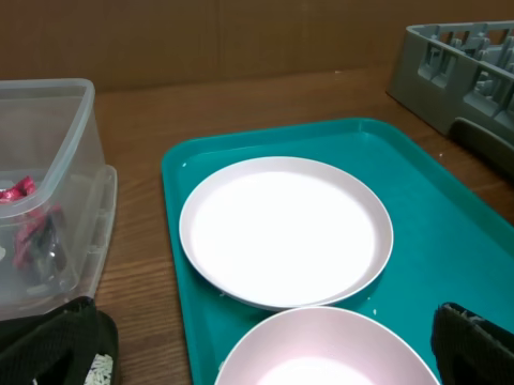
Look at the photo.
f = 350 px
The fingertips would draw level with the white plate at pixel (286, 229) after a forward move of 203 millimetres.
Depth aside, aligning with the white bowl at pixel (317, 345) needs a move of 32 millimetres to the right and 107 millimetres down.
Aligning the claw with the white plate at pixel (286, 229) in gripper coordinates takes 18 millimetres to the right and 99 millimetres down.
